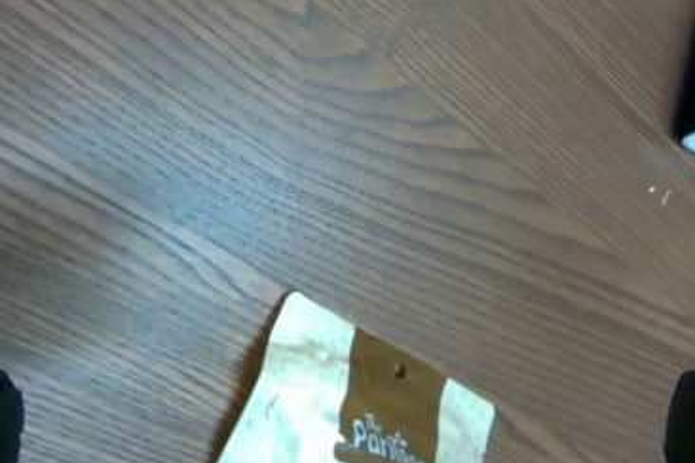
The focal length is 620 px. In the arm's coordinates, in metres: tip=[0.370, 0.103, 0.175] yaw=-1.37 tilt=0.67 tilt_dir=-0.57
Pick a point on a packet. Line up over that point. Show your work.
Packet: pixel (361, 433)
Going straight down, the gripper lands at: (120, 266)
Offset right in the image ≈ 0.117 m
Offset up in the image ≈ -0.090 m
Image right, in the arm's axes = (cos(yaw), sin(yaw)) = (cos(-1.37), sin(-1.37)) = (0.199, -0.980)
Image up, in the arm's axes = (-sin(yaw), cos(yaw)) = (0.980, 0.199)
Move = offset right × image right + offset up × image up = 0.117 × (0.199, -0.980) + (-0.090) × (0.980, 0.199) = (-0.065, -0.133) m
Goal = tip + move = (0.370, 0.103) + (-0.065, -0.133) = (0.305, -0.030) m
Distance to move = √((-0.065)² + (-0.133)²) = 0.148 m
Lined up to begin with (within 0.02 m)? 0.148 ≥ 0.02, so no
